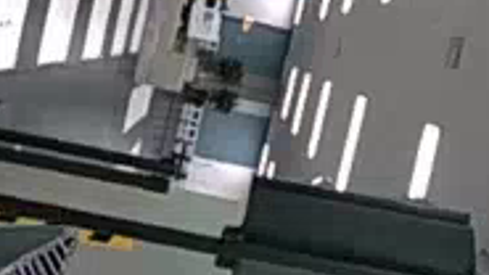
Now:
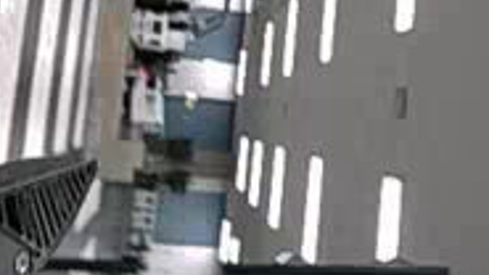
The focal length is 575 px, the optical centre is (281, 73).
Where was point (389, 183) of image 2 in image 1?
[430, 130]
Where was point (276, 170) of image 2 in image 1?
[321, 103]
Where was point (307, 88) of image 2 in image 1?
[364, 27]
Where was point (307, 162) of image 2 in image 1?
[353, 100]
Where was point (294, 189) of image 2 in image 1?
[336, 123]
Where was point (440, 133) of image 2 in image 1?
[488, 89]
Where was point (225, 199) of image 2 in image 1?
[269, 124]
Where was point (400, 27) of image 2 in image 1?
out of view
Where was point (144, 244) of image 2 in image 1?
[185, 154]
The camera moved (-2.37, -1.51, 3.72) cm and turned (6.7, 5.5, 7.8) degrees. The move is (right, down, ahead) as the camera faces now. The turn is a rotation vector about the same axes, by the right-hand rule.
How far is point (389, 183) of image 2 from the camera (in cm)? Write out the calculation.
Same point in image 1: (430, 130)
Lens distortion: small
With the camera's turn undone = (430, 130) rotated by (-6.7, -5.5, -7.8) degrees = (385, 180)
Disparity in x = 385 − 389 = -4 px, too small to triangulate
Depth by eye ≈ 407.7 cm
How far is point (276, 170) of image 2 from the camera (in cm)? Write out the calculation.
Same point in image 1: (321, 103)
Lens distortion: small
With the camera's turn undone = (321, 103) rotated by (-6.7, -5.5, -7.8) degrees = (274, 169)
Disparity in x = 274 − 276 = -2 px, too small to triangulate
Depth by eye ≈ 703.7 cm
